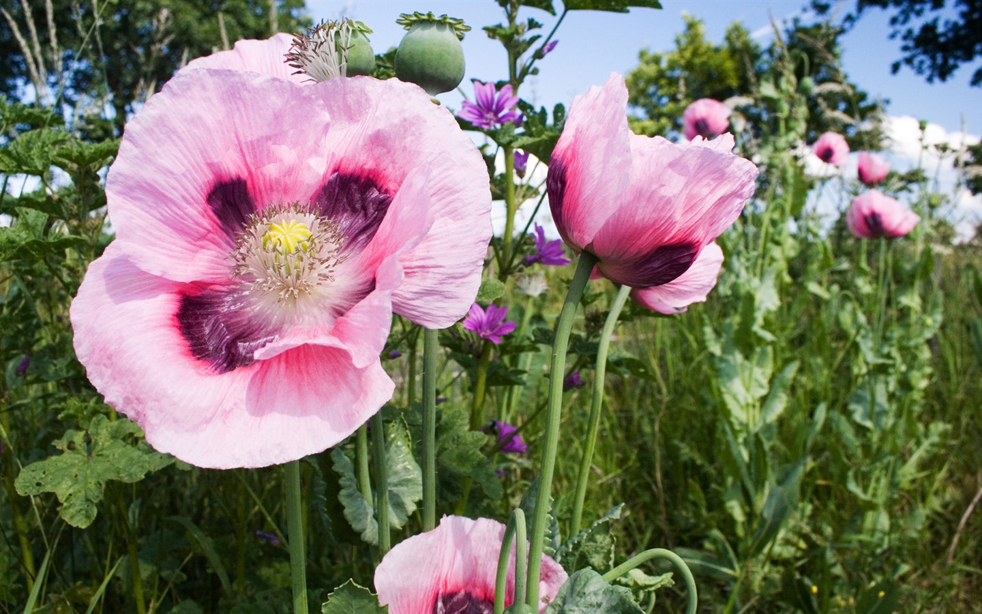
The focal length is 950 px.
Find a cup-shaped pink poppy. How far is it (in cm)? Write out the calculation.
Pixel: (268, 260)
Edges: (144, 431), (395, 84)
Span in the image = √((395 − 144)² + (431 − 84)²) = 428 px
True span ≈ 11.0 cm
Distance = focal length × true span / span in the image = 950 × 11.0 / 428 = 24.4 cm
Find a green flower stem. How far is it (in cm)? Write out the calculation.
Pixel: (555, 421)
Edges: (528, 604), (584, 250)
Span in the image = √((584 − 528)² + (604 − 250)²) = 358 px
True span ≈ 9.4 cm
Distance = focal length × true span / span in the image = 950 × 9.4 / 358 = 24.9 cm
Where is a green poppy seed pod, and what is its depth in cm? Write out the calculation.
Pixel: (431, 52)
Edges: (426, 13), (435, 95)
Span in the image = √((435 − 426)² + (95 − 13)²) = 82 px
True span ≈ 2.4 cm
Distance = focal length × true span / span in the image = 950 × 2.4 / 82 = 27.8 cm
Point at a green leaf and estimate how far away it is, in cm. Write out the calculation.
Pixel: (91, 466)
Edges: (22, 494), (145, 443)
Span in the image = √((145 − 22)² + (494 − 443)²) = 133 px
True span ≈ 5.1 cm
Distance = focal length × true span / span in the image = 950 × 5.1 / 133 = 36.4 cm
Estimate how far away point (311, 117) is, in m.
0.250
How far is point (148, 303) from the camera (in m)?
0.245
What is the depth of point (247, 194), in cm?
26.7
